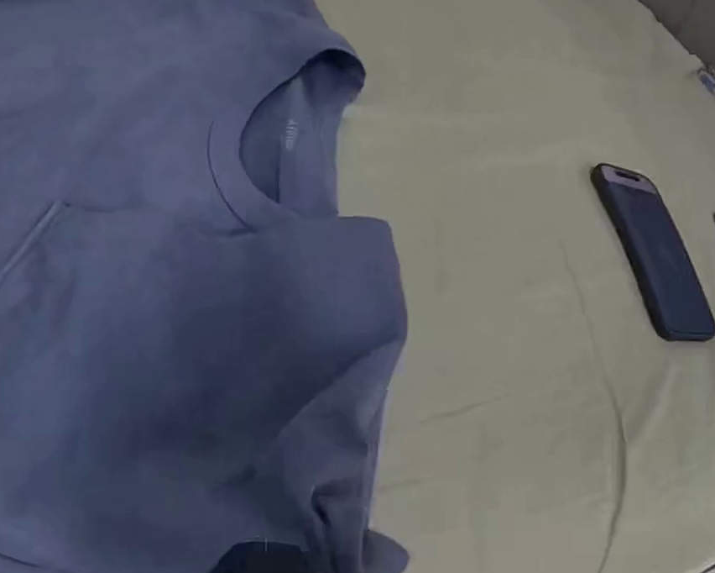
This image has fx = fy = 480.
Q: Give the 3D distance separating the spot at pixel (587, 56) and the spot at pixel (649, 366). Round it.
A: 15 inches
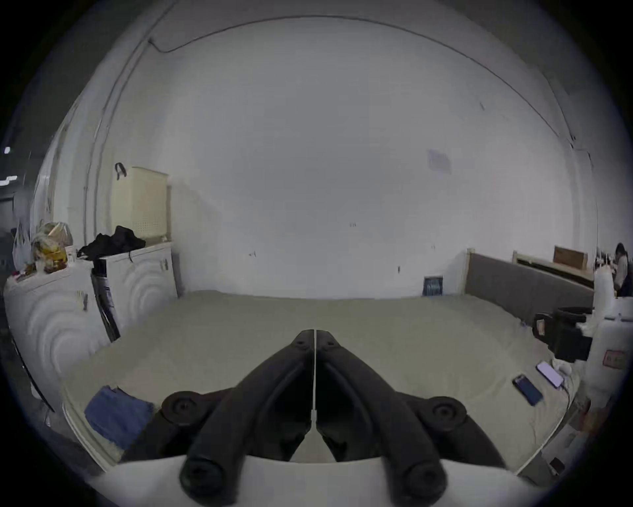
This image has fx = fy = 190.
Q: Give the 3D distance separating the spot at pixel (366, 352) and the spot at pixel (203, 220). Round it.
A: 50 inches
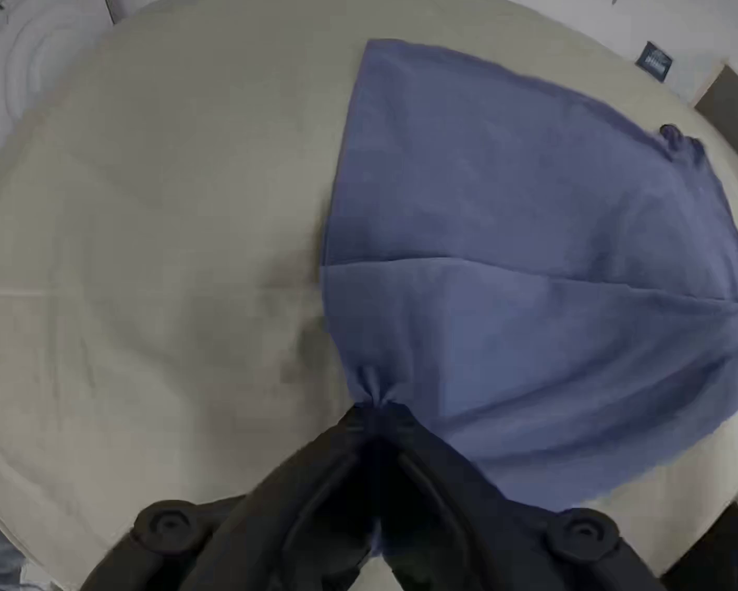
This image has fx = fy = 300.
Q: Give the 3D distance separating the spot at pixel (125, 341) and the spot at pixel (305, 202). Round it.
A: 5 inches
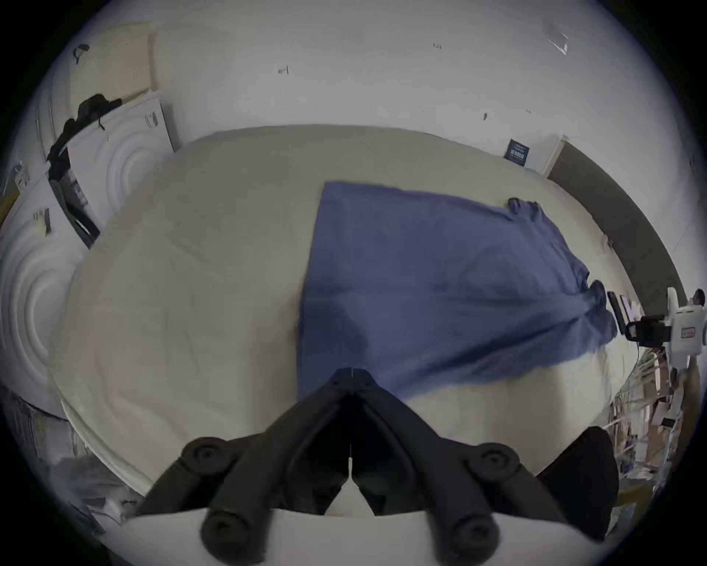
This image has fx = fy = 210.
Q: Give the 3D distance separating the spot at pixel (170, 299) and the spot at pixel (447, 412). Round it.
A: 14 inches
